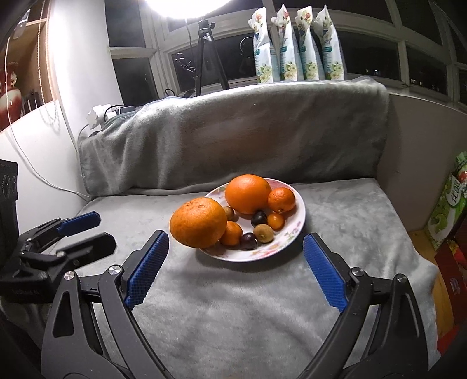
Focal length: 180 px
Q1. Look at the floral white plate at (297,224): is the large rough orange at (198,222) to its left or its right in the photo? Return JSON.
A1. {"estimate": "left"}

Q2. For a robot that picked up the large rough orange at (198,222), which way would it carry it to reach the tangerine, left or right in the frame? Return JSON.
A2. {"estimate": "right"}

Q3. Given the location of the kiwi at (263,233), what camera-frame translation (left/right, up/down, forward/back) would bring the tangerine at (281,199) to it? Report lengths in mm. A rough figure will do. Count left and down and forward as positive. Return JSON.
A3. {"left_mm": 27, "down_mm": 44, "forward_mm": -11}

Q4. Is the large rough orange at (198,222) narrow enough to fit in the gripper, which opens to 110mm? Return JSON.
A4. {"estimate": true}

